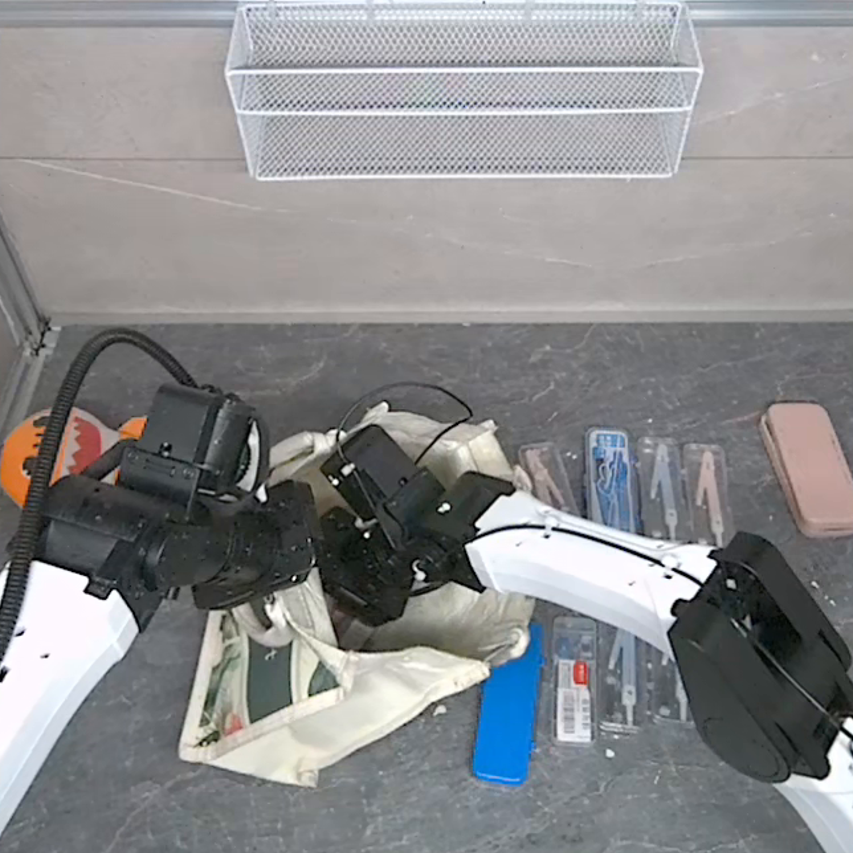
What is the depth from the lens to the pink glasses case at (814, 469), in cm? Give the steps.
Actual span ≈ 16.5 cm
Edge pixels: (790, 401), (839, 537)
Span in the image = sqrt((839 - 790)^2 + (537 - 401)^2) = 145 px
Focal length ≈ 970 px
Depth = focal length * actual span / span in the image = 970 * 16.5 / 145 = 110.4 cm
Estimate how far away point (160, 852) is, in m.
0.831
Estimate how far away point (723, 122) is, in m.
1.051
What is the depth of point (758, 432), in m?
1.123
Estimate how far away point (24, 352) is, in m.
1.265
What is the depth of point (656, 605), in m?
0.586
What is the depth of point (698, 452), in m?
1.095
